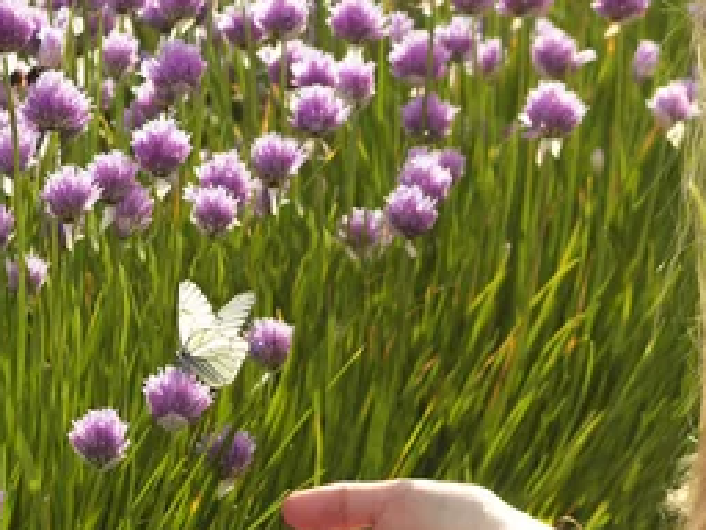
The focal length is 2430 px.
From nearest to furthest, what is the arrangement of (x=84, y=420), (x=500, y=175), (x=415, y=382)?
(x=84, y=420) → (x=415, y=382) → (x=500, y=175)

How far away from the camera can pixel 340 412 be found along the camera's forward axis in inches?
115

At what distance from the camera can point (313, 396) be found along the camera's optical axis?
9.20 feet

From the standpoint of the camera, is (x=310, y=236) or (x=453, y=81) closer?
(x=310, y=236)

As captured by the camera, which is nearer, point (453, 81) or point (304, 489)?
point (304, 489)

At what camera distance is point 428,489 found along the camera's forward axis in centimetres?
244

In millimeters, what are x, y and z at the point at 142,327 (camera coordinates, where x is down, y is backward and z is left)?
(70, -2736, 238)

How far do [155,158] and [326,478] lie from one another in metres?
0.43

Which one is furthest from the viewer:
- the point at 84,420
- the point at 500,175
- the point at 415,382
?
the point at 500,175

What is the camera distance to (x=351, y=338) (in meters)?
3.03

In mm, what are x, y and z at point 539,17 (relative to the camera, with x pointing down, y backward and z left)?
(-401, -3963, -302)

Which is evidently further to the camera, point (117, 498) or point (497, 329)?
point (497, 329)

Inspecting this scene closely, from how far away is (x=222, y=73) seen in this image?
3344 millimetres

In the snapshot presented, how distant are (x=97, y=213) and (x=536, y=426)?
679 millimetres

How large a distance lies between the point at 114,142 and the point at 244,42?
1.39 feet

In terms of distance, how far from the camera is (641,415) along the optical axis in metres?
3.42

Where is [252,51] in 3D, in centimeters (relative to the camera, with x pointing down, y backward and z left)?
(-31, -357, 15)

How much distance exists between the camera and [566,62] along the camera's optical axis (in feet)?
11.4

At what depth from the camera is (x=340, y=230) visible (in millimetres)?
2999

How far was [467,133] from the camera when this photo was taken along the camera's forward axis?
353 centimetres

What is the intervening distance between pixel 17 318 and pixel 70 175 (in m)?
0.18

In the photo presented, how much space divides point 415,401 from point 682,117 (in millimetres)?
793
